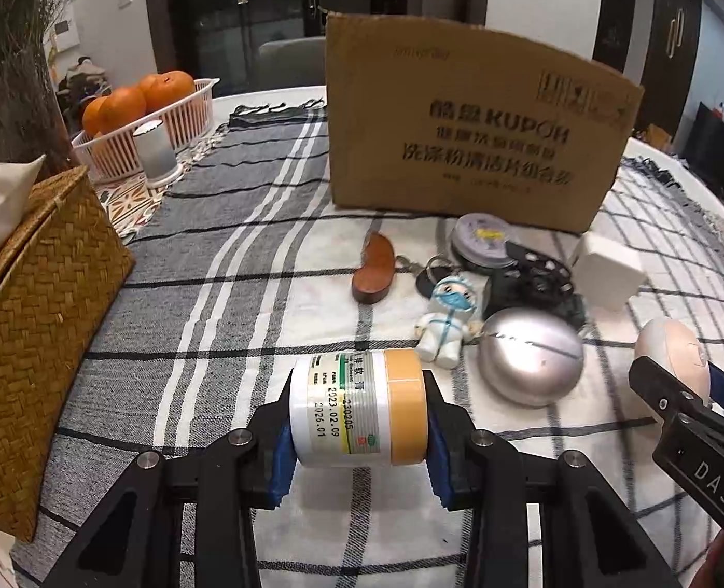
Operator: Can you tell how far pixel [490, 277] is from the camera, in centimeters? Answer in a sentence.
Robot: Along the camera's viewing axis, pixel [490, 277] is 18.3 cm out.
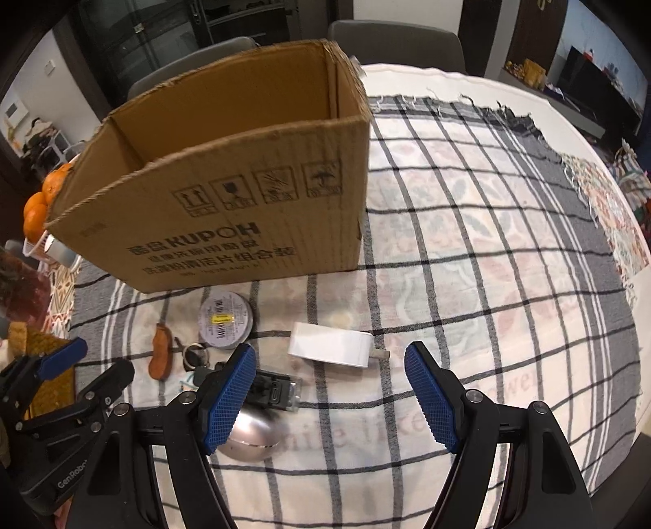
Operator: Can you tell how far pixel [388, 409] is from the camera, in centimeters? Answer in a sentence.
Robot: Along the camera's viewing axis, pixel [388, 409] is 17.5 cm out.
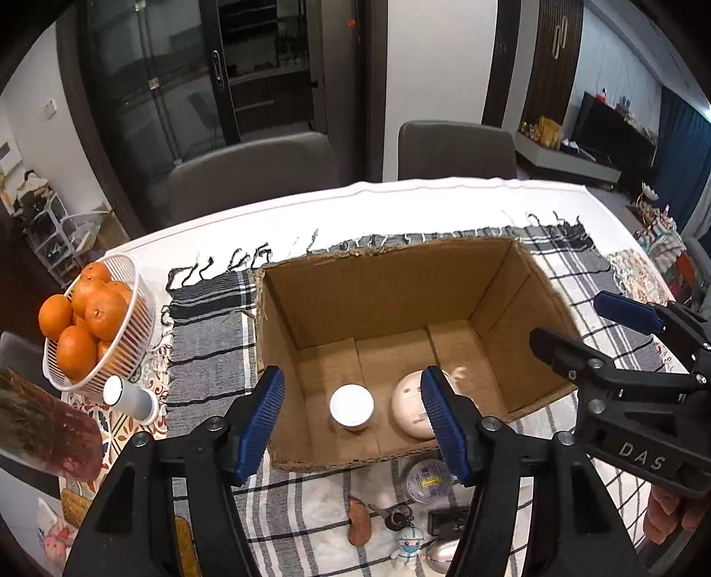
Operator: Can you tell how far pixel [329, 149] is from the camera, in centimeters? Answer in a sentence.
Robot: Along the camera's viewing axis, pixel [329, 149] is 48.9 cm out.
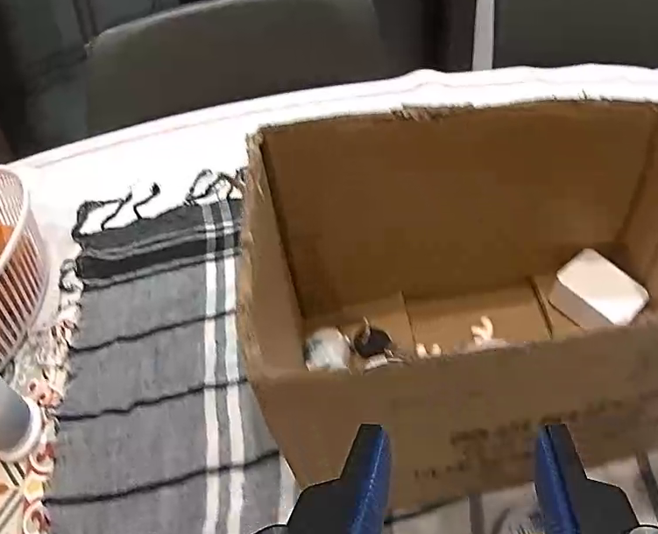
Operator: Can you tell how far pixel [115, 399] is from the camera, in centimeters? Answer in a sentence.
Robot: Along the camera's viewing axis, pixel [115, 399] is 34.3 cm out.
